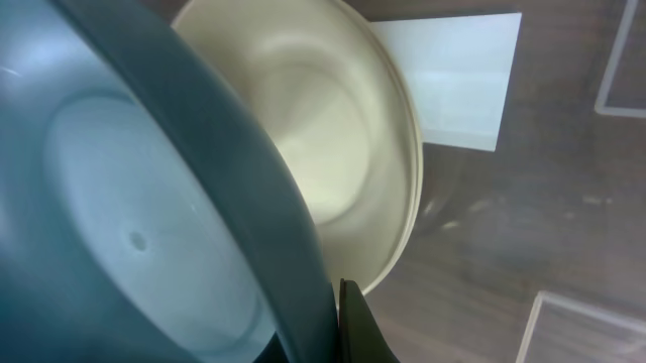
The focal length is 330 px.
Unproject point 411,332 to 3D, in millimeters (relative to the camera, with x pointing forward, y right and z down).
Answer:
(239, 67, 112)

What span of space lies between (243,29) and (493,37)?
0.157 meters

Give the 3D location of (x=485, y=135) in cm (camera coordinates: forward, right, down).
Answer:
(18.8, 9.5, -2.6)

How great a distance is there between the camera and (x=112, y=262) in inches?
5.52

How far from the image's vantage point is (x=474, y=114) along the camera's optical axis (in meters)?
0.189

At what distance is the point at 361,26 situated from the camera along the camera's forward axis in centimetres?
19.3

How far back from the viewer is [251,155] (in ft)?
0.233

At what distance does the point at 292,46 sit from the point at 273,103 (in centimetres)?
4.2

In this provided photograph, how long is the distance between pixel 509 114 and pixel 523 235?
0.230 ft

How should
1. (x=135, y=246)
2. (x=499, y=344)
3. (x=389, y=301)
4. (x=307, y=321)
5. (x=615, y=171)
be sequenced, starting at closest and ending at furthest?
(x=307, y=321) < (x=135, y=246) < (x=615, y=171) < (x=499, y=344) < (x=389, y=301)

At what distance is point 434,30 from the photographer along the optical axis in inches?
7.53

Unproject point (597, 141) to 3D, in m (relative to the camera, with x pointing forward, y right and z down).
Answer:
(0.162, 0.139, -0.019)

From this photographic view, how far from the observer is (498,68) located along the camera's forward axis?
7.00 inches

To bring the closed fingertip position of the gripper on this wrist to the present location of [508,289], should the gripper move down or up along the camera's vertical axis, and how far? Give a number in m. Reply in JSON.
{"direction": "down", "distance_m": 0.032}

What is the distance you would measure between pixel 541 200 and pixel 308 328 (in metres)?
0.169

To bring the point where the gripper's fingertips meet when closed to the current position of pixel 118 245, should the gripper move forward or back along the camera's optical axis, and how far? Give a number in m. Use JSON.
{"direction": "forward", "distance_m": 0.039}

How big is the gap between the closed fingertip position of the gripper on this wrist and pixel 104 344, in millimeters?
120

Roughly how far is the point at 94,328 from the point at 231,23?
198 millimetres

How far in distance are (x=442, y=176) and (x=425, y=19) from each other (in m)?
0.095

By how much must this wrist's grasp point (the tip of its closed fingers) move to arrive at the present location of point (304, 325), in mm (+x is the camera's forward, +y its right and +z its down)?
(-29, -3, -5)

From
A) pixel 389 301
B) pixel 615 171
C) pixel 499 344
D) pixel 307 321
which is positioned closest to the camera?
pixel 307 321

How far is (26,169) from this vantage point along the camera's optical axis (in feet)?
0.431

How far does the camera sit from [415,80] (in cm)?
20.3

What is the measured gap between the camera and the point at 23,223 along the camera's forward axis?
139 millimetres

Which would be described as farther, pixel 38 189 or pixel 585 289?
pixel 585 289

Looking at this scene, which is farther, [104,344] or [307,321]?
[104,344]

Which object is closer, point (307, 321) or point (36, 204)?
point (307, 321)
